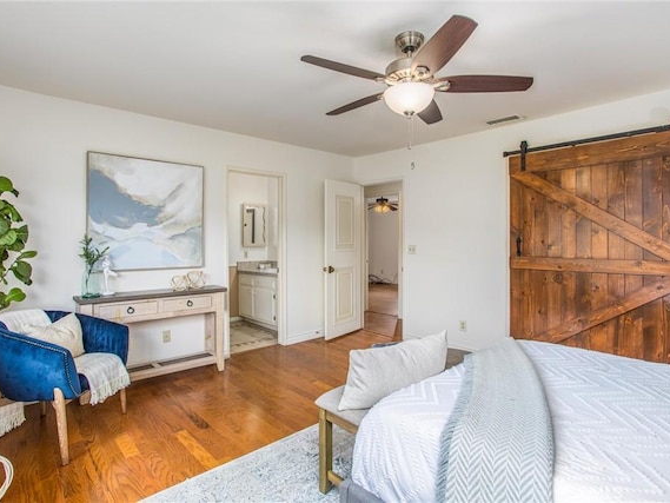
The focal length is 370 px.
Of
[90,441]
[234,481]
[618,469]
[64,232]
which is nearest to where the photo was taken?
[618,469]

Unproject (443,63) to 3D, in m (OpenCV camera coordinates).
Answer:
(0.51, -0.89, 1.76)

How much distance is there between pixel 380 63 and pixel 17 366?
9.19 ft

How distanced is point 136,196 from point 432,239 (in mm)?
3138

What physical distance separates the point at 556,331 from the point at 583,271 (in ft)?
1.94

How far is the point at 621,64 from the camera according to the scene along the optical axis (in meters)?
2.42

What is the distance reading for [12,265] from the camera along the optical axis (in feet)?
8.43

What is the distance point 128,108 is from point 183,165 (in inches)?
25.3

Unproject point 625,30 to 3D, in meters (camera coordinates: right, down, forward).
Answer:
(1.58, -1.21, 2.02)

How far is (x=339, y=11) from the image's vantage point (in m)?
1.82

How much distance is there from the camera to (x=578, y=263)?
3.20 m

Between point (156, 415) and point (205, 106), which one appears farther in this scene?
point (205, 106)

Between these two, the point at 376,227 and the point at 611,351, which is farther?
the point at 376,227

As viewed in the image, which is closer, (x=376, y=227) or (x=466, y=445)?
(x=466, y=445)

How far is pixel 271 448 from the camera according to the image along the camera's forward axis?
2.21 metres

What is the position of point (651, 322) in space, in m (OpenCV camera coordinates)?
(2.45, 0.55, 2.86)

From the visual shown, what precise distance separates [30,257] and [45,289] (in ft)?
1.72

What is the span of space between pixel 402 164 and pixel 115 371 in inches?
146

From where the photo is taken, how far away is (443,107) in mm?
3171

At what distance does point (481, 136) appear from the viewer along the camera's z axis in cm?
391

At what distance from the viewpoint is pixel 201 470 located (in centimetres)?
201

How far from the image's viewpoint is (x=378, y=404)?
58.5 inches

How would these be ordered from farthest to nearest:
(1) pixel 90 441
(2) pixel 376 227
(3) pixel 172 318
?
(2) pixel 376 227, (3) pixel 172 318, (1) pixel 90 441
